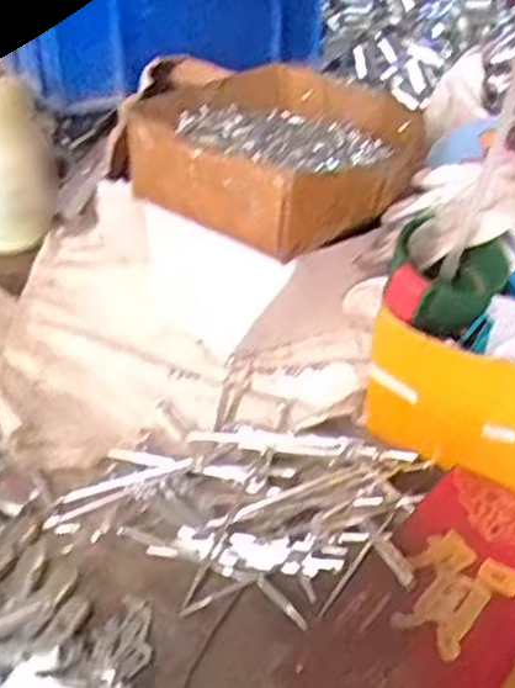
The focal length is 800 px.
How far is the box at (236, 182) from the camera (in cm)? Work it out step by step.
Edges: (149, 85), (398, 197)
Physical span ≈ 19.7 cm
Span in pixels = √((398 − 149)² + (197 − 85)²) = 273 px
Depth = focal length × physical span / span in pixels = 800 × 19.7 / 273 = 57.7 cm
